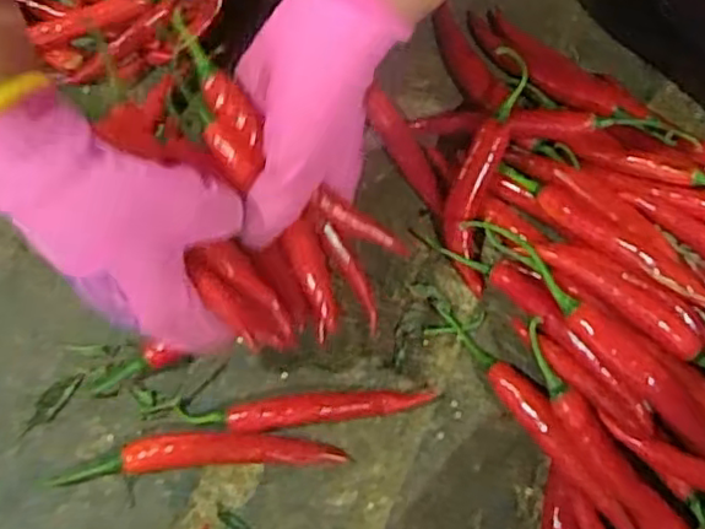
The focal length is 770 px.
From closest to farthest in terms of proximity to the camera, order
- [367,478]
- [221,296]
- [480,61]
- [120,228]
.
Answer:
[120,228], [221,296], [367,478], [480,61]

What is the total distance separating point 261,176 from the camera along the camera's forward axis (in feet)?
1.263

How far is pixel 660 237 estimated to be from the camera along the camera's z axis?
47.1cm

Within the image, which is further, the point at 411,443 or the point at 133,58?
the point at 133,58

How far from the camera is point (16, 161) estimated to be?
31.0 centimetres

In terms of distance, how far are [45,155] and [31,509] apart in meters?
0.258

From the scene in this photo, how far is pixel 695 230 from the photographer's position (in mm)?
474

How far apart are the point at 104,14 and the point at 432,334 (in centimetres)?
32.2

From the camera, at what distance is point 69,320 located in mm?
505

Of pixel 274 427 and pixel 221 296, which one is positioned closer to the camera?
pixel 221 296

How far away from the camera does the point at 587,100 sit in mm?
532

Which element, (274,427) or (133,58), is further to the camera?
(133,58)

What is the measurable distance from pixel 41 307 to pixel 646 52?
0.464m

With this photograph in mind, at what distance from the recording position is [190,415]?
19.08 inches

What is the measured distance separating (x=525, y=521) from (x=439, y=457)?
61 mm

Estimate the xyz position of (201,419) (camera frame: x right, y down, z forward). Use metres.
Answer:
(-0.092, 0.094, 0.484)

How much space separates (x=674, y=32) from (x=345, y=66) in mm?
291

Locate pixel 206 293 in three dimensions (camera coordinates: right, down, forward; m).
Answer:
(-0.068, 0.014, 0.367)

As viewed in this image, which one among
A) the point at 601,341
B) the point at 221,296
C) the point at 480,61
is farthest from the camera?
the point at 480,61

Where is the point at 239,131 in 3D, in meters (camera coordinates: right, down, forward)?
(-0.059, -0.070, 0.406)

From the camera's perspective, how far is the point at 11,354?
0.509m

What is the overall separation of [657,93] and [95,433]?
45.1cm

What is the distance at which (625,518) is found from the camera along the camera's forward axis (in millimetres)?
434
